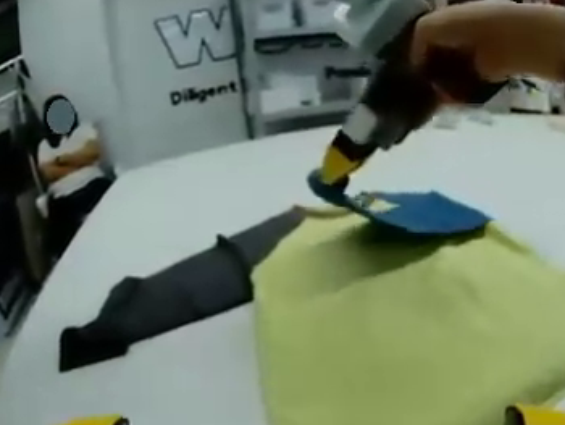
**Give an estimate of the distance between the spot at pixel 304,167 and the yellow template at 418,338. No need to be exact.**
55 cm

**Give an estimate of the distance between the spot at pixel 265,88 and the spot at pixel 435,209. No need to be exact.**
208 cm

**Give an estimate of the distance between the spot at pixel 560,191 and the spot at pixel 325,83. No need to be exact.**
254 cm

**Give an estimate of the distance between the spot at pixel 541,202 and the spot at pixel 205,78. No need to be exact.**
255 cm

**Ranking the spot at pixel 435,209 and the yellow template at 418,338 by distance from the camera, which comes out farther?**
the spot at pixel 435,209

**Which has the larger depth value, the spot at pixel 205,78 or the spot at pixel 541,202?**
the spot at pixel 205,78

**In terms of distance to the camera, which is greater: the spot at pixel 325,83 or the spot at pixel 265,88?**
the spot at pixel 325,83

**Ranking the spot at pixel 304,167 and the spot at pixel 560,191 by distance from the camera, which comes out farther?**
the spot at pixel 304,167

